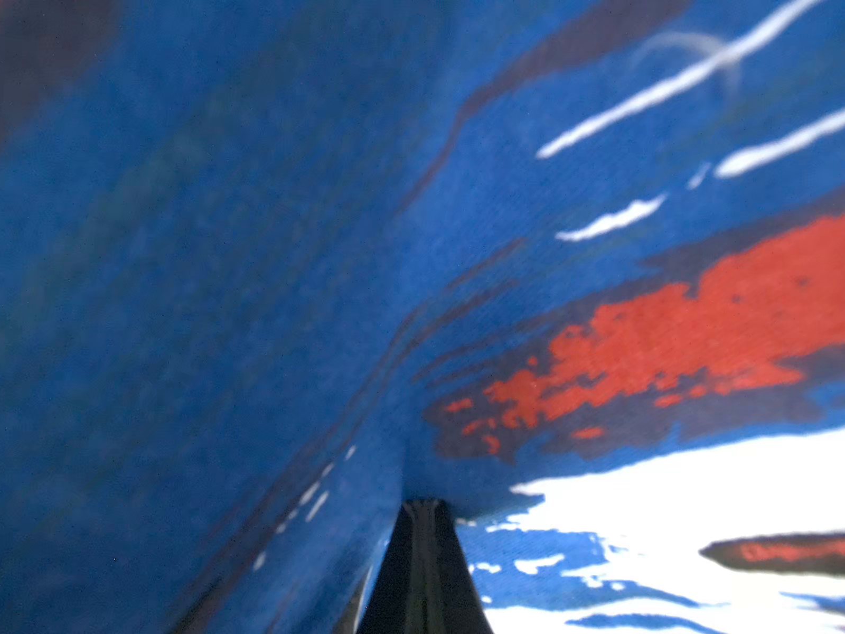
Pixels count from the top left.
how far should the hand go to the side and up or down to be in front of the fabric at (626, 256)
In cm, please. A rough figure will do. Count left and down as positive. [-3, -7]
